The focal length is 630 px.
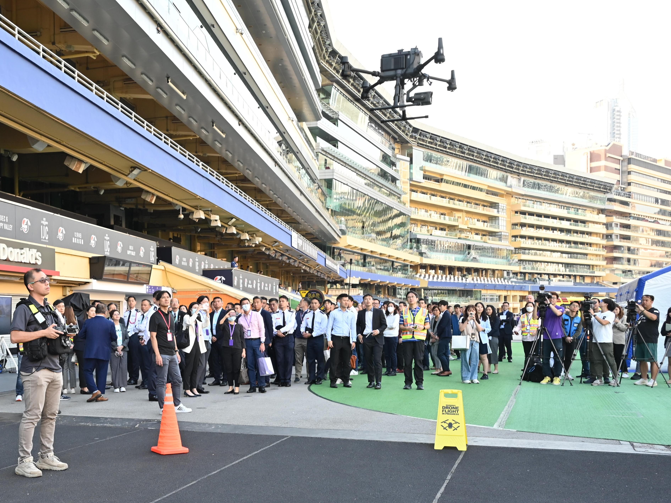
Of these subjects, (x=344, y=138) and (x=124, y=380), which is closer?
(x=124, y=380)

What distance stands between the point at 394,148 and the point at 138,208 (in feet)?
174

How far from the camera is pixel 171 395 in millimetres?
7141

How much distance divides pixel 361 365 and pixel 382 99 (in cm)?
4696

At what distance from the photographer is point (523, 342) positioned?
52.9 ft

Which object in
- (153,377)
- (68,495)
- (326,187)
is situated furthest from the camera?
(326,187)

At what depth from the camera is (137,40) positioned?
16.8 m

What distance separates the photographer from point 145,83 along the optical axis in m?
19.7

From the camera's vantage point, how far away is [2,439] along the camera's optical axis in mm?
7895

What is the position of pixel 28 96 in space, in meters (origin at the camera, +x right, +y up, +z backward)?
(-6.10, 3.09, -12.55)

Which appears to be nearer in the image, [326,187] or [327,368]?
[327,368]

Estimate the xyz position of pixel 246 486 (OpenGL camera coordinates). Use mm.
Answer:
(-805, -2135, -5741)

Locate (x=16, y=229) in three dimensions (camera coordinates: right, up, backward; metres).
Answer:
(-7.41, 0.51, -14.64)

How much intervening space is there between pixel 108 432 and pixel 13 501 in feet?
10.1

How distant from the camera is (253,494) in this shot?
5.51 metres

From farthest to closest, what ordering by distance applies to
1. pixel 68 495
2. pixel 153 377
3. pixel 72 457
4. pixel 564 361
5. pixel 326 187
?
pixel 326 187 → pixel 564 361 → pixel 153 377 → pixel 72 457 → pixel 68 495

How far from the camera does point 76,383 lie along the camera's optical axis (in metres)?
13.0

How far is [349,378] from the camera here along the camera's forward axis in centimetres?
1414

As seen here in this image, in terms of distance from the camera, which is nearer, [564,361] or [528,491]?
[528,491]

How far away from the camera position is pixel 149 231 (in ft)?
109

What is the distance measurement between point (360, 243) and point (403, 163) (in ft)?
63.0

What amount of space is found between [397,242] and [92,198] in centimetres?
5109

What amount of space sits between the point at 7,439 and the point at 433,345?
12.1 meters
